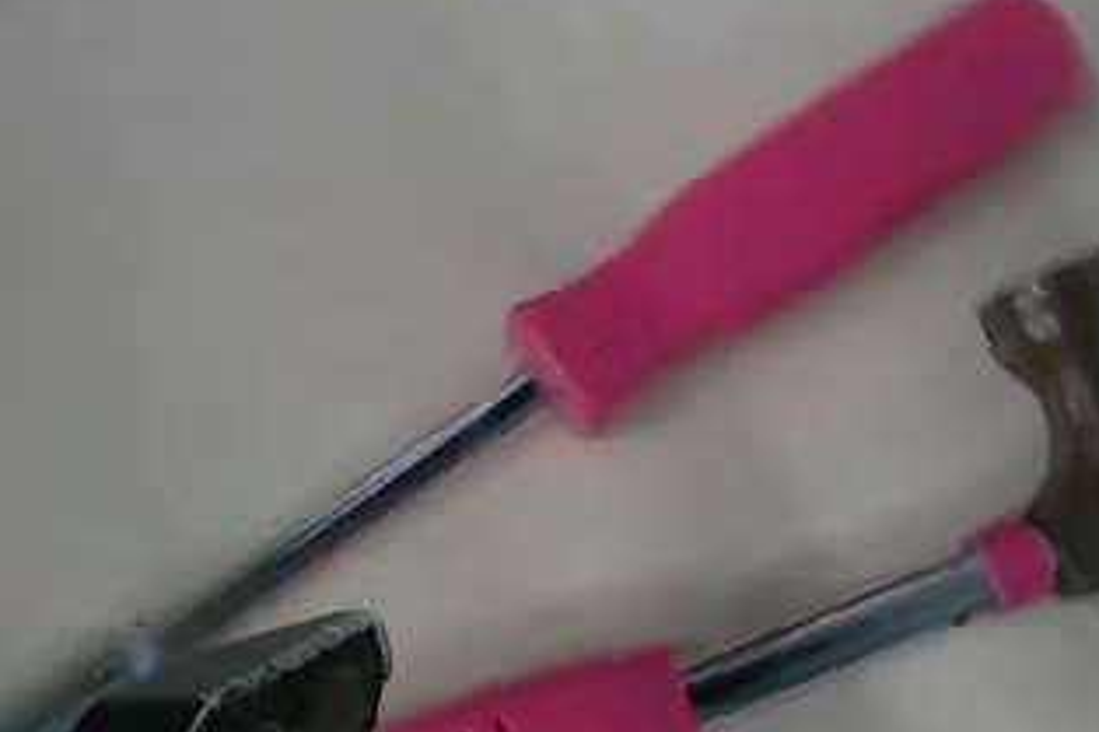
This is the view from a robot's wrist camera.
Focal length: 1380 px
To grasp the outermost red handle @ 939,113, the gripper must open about 1.9 cm.
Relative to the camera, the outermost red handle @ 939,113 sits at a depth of 17.7 cm.
